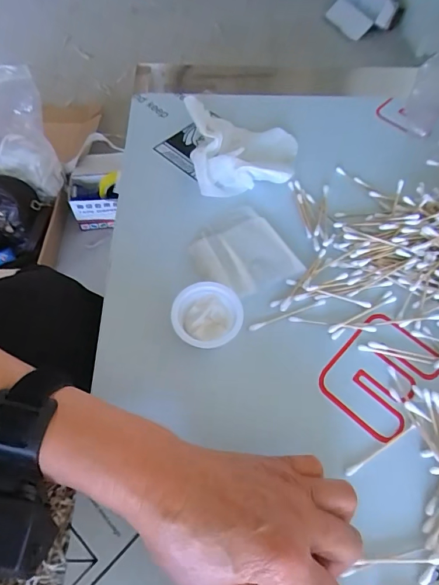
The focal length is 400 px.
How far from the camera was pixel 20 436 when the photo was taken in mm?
206

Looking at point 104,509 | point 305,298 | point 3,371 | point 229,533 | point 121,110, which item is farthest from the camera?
point 121,110

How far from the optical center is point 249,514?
205 millimetres

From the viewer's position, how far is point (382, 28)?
52.83 inches

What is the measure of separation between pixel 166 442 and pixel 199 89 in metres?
0.426

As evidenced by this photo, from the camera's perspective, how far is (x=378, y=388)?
1.014 ft

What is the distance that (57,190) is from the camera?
889mm

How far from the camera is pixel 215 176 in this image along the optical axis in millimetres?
396

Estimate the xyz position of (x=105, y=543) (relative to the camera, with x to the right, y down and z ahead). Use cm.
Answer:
(-7.3, 16.1, 25.5)

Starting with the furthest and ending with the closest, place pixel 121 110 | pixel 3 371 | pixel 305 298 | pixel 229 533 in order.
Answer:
pixel 121 110
pixel 305 298
pixel 3 371
pixel 229 533

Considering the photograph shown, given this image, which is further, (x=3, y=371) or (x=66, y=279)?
(x=66, y=279)

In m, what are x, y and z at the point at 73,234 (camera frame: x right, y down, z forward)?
(-0.344, -0.137, 0.935)

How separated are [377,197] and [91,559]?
384 millimetres

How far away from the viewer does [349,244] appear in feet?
1.191

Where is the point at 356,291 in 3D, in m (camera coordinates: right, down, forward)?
(0.119, -0.001, 0.345)

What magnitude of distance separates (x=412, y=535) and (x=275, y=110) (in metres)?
0.454

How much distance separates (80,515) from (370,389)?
8.88 inches

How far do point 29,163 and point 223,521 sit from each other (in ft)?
2.758

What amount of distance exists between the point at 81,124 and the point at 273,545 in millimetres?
1118

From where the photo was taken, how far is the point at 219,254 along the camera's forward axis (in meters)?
0.360

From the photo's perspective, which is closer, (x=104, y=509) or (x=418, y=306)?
(x=104, y=509)

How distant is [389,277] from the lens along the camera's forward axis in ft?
1.148
